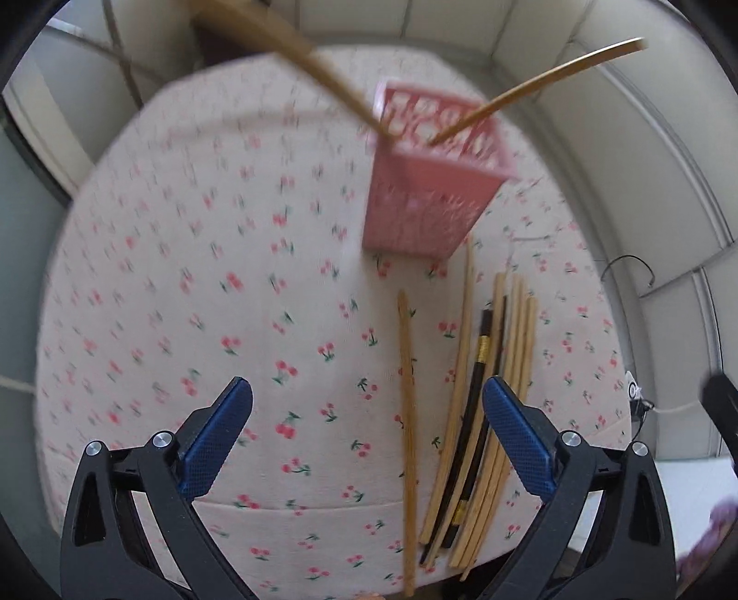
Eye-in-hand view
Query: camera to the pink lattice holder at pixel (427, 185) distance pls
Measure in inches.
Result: 5.4 inches
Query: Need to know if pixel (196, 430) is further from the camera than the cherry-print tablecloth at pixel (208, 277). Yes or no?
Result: no
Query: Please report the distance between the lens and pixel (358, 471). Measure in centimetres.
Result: 16.0 centimetres
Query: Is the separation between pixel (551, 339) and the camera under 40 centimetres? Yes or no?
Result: yes
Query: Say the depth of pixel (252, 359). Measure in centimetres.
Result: 17.5 centimetres
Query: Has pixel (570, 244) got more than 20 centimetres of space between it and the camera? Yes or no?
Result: yes
